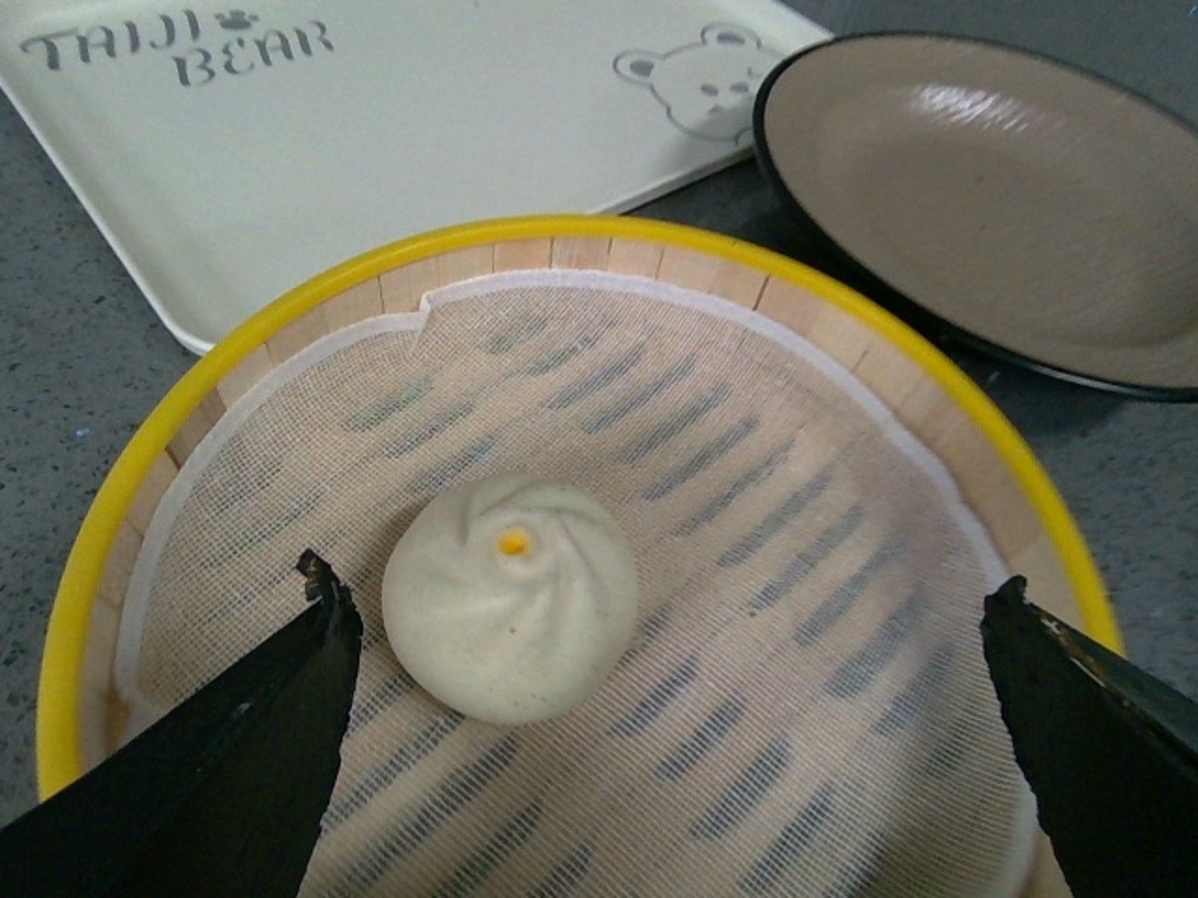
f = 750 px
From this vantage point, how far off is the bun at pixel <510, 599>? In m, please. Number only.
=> 0.151
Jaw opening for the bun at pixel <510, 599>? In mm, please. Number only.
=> 54
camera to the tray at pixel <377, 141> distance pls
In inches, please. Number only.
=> 13.1
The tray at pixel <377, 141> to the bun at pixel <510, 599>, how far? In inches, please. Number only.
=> 10.4
